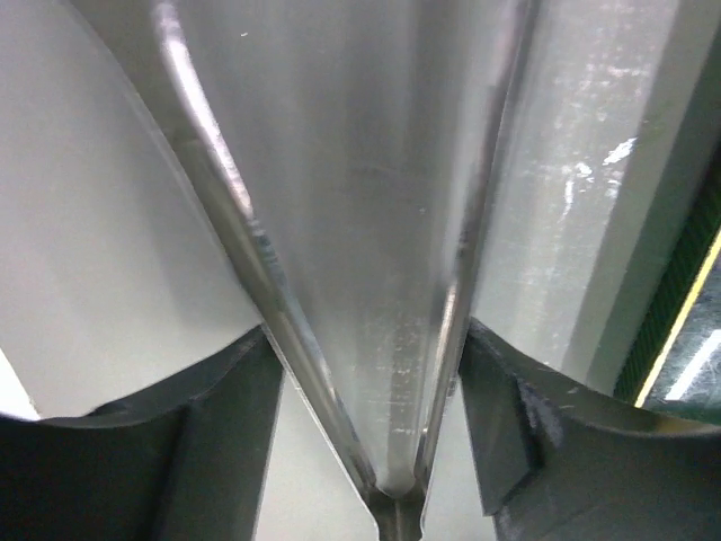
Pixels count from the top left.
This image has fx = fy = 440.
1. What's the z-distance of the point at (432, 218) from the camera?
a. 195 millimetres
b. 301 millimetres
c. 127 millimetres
c
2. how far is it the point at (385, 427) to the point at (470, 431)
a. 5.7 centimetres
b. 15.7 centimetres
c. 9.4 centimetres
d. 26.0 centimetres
a
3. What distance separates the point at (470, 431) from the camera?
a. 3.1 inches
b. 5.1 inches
b
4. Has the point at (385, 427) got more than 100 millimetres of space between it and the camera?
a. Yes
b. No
a
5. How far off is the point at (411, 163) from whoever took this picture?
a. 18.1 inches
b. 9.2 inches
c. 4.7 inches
c
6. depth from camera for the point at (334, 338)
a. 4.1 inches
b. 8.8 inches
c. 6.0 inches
c
